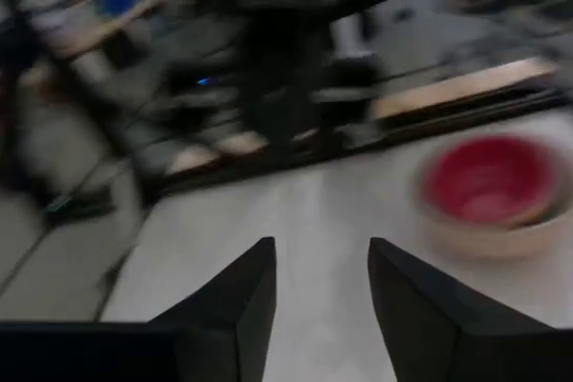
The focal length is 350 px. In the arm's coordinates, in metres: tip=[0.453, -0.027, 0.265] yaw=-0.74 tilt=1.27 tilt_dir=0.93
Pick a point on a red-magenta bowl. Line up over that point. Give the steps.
Red-magenta bowl: at (489, 177)
Where the gripper would land: below the picture
Error right in the picture ≈ 0.161 m
Error up in the picture ≈ 0.235 m
Picture right, in the arm's axes = (cos(yaw), sin(yaw)) = (cos(-0.74), sin(-0.74)) = (0.738, -0.674)
Picture up, in the arm's axes = (-sin(yaw), cos(yaw)) = (0.674, 0.738)
Move = error right × picture right + error up × picture up = 0.161 × (0.738, -0.674) + 0.235 × (0.674, 0.738) = (0.277, 0.065) m
New position = tip + move = (0.453, -0.027) + (0.277, 0.065) = (0.730, 0.038) m
Distance to move = √(0.277² + 0.065²) = 0.285 m
Lined up to begin with (within 0.02 m)? 0.285 ≥ 0.02, so no
